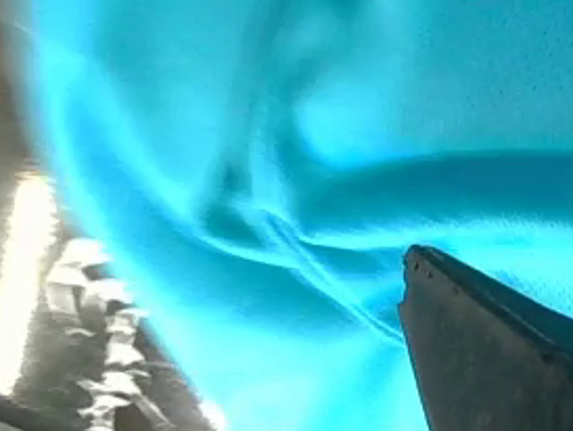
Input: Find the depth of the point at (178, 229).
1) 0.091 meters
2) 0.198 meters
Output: 2
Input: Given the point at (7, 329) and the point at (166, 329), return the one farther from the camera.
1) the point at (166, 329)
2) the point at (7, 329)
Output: 2
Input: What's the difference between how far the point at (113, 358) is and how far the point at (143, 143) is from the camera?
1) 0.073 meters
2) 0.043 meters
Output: 1
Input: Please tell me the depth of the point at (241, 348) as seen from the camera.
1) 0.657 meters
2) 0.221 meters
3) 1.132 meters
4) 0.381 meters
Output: 2
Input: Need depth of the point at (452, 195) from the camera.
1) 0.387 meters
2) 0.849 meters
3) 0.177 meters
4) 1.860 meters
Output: 3
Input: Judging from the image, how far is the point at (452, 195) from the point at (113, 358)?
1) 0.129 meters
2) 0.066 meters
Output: 1
